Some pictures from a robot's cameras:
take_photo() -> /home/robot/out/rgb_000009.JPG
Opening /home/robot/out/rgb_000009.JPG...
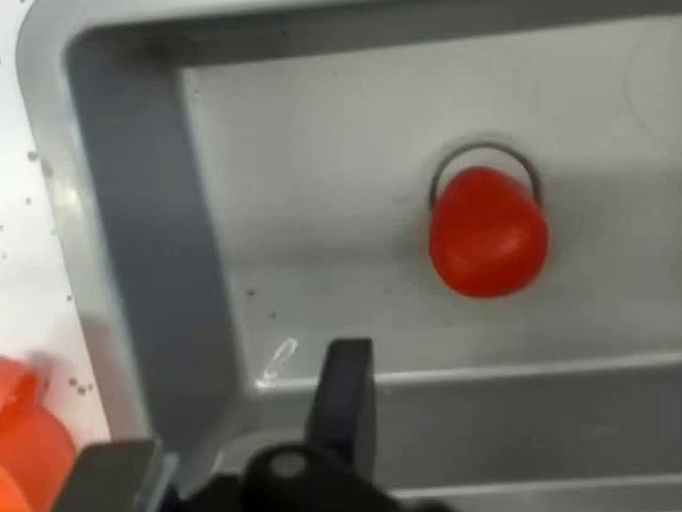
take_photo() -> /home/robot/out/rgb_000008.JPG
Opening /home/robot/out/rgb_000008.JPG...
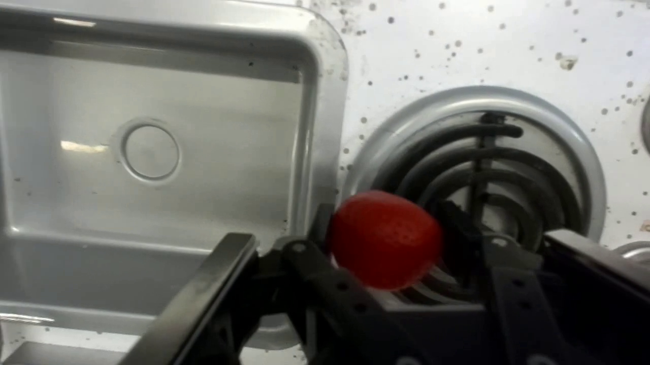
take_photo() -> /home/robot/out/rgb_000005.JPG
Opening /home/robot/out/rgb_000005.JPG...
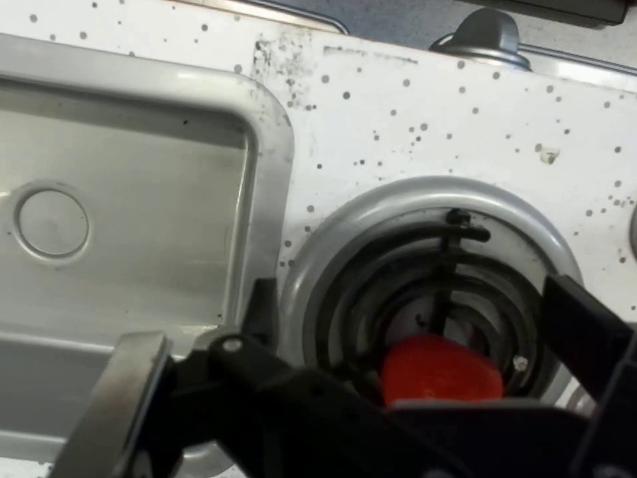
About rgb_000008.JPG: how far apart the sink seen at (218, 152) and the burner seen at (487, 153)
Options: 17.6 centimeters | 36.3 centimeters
17.6 centimeters
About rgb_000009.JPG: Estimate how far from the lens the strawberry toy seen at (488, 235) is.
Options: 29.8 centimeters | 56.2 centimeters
29.8 centimeters
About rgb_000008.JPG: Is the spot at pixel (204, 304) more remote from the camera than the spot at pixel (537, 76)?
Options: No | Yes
No
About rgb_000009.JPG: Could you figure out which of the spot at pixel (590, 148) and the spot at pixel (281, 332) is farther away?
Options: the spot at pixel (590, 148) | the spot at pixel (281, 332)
the spot at pixel (281, 332)
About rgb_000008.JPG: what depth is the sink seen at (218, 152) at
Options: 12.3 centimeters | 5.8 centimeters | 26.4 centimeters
26.4 centimeters
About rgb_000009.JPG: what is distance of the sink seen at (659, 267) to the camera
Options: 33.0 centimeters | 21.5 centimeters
33.0 centimeters
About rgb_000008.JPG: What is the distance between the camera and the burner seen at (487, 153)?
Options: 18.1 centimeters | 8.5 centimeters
18.1 centimeters
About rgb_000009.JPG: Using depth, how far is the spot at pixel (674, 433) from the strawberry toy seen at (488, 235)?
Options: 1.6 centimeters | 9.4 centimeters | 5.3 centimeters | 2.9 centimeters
9.4 centimeters
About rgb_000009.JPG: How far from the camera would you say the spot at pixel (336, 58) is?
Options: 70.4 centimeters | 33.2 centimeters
33.2 centimeters
